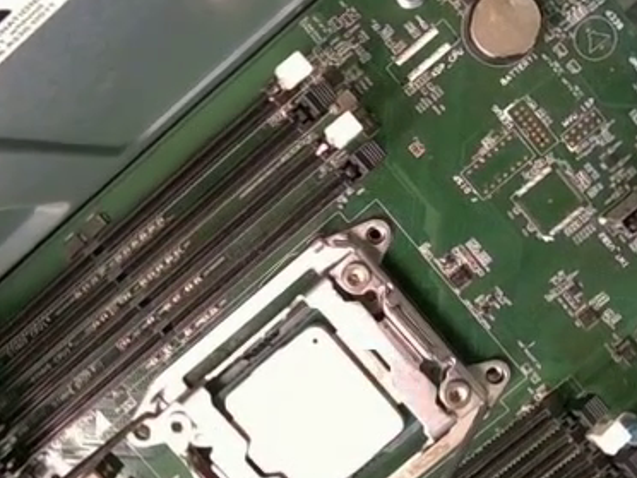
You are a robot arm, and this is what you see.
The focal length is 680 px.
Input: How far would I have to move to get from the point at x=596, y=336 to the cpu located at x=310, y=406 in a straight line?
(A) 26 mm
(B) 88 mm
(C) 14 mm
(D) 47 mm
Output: B
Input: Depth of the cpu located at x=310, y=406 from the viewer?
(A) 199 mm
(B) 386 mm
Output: A
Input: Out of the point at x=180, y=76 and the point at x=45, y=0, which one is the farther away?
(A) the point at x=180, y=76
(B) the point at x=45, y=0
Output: A
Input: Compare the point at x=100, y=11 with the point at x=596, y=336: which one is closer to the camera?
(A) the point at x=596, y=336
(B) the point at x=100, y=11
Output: B
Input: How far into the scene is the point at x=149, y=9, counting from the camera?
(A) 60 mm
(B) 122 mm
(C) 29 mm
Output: B
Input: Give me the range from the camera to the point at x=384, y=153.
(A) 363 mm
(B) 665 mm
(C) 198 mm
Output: C
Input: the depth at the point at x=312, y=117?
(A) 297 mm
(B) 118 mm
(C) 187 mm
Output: C
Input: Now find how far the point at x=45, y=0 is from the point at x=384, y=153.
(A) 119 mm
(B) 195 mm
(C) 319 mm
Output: A
